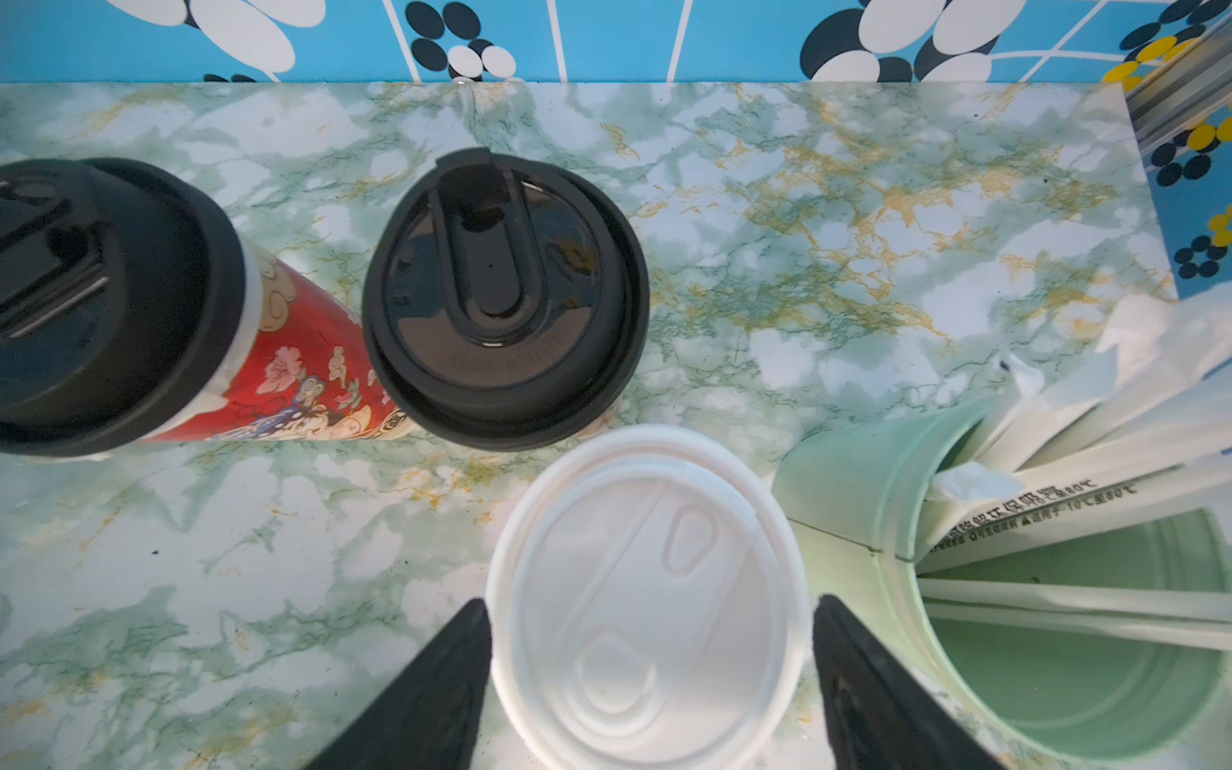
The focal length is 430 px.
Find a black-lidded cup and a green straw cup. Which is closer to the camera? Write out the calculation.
Black-lidded cup: pixel (507, 290), depth ≈ 12.1 cm
Green straw cup: pixel (1093, 699), depth ≈ 14.9 cm
Comparison: 12.1 < 14.9
Answer: black-lidded cup
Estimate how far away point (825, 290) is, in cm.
31.9
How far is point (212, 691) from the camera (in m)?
0.253
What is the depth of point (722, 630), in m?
0.109
